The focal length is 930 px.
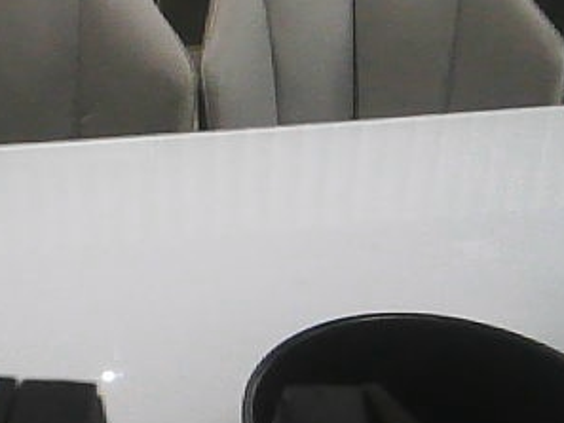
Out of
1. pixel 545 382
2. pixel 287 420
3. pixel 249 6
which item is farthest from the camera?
pixel 249 6

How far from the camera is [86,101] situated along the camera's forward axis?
111.0cm

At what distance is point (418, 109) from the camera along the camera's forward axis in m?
1.26

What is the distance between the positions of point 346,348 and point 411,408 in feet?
0.16

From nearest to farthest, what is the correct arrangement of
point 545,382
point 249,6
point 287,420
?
point 287,420
point 545,382
point 249,6

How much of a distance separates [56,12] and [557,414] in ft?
2.72

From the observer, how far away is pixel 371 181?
2.751 feet

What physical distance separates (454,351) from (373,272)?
22.9 cm

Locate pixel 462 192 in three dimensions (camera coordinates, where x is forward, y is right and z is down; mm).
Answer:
(829, 155, -16)

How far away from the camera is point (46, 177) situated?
806 millimetres

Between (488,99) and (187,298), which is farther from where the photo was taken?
(488,99)

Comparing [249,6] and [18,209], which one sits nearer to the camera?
[18,209]

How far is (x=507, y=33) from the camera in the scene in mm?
1211

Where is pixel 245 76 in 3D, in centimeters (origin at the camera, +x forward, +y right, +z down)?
(114.2, -4.4, -16.5)

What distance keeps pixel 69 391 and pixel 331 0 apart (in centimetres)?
116.9

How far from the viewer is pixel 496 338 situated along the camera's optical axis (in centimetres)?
45.7

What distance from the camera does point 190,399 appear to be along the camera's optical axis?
0.54 meters

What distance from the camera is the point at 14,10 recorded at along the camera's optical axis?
42.95 inches

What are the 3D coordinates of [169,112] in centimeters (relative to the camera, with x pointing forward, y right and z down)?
(108.3, -13.1, -11.6)

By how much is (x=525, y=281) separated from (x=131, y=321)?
28.6 cm

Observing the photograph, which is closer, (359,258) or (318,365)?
(318,365)

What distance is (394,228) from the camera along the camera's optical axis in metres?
0.76

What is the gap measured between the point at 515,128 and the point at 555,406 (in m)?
0.57
